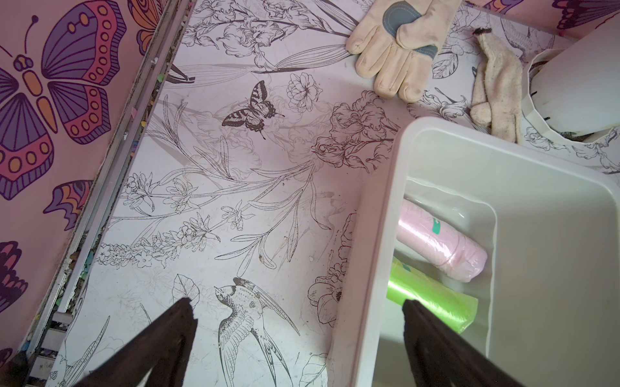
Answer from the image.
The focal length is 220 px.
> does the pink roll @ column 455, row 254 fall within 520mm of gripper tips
yes
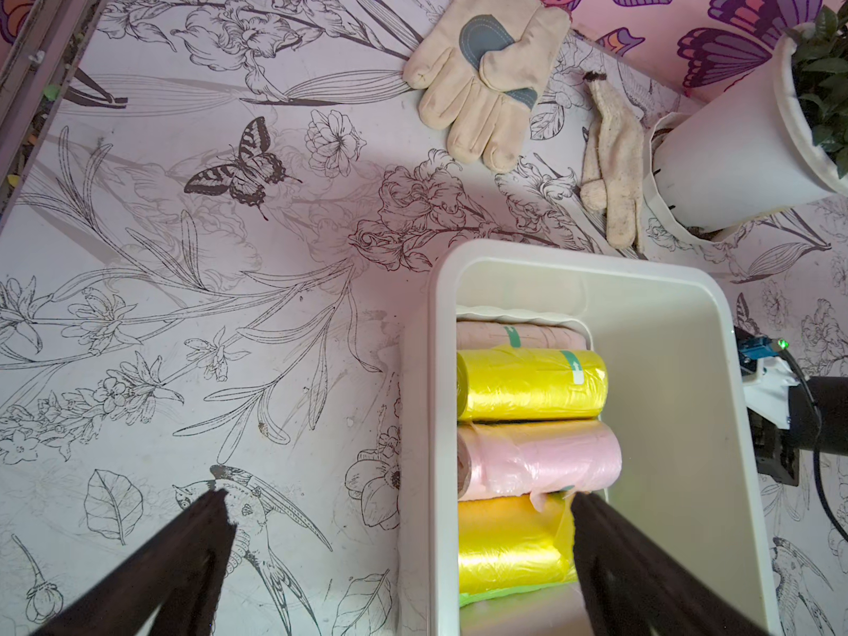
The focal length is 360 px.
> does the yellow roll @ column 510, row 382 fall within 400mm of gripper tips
yes
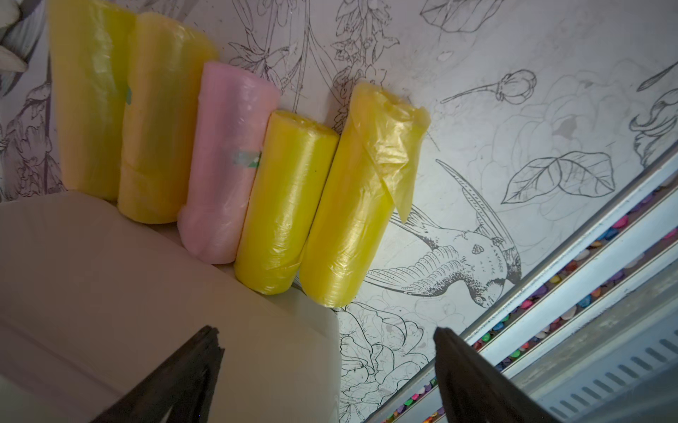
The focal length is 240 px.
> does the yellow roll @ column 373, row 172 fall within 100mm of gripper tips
yes
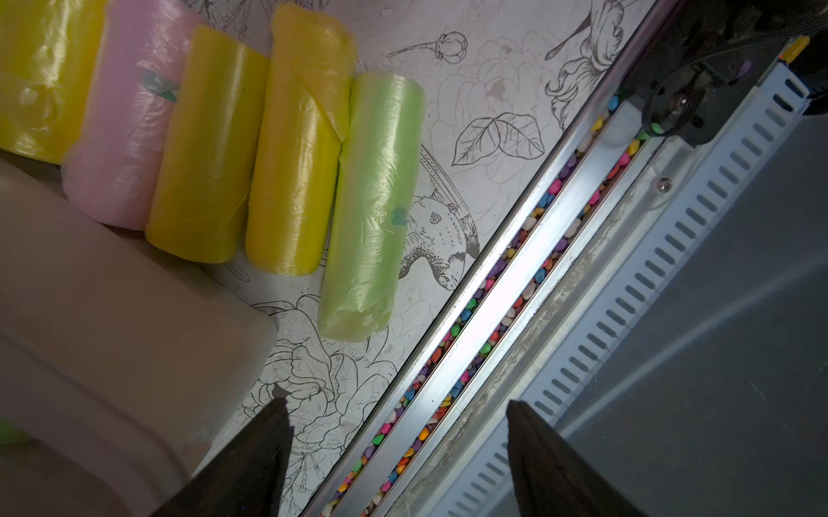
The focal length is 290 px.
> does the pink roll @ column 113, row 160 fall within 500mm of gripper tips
yes
